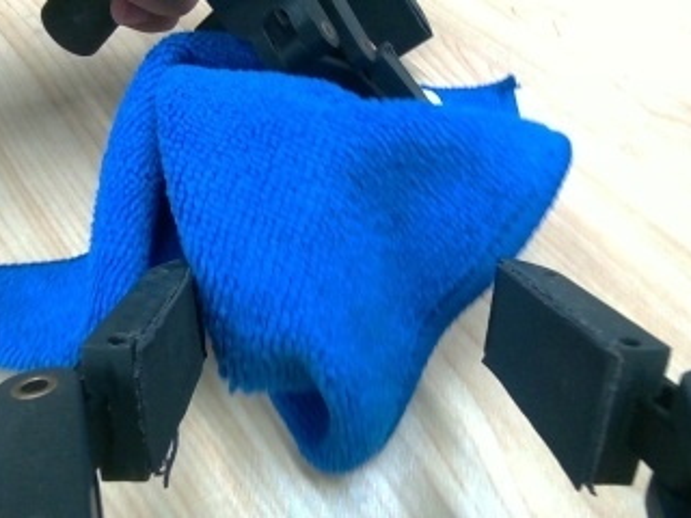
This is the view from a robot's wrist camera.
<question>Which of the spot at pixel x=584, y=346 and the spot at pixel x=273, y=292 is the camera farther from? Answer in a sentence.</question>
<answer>For the spot at pixel x=584, y=346 versus the spot at pixel x=273, y=292, the deeper object is the spot at pixel x=273, y=292.</answer>
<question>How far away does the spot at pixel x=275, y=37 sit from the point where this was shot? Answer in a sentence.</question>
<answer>In camera coordinates, the spot at pixel x=275, y=37 has a depth of 13.9 cm.</answer>
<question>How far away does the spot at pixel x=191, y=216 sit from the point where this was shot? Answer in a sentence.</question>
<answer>Looking through the camera, the spot at pixel x=191, y=216 is about 9.4 cm away.</answer>
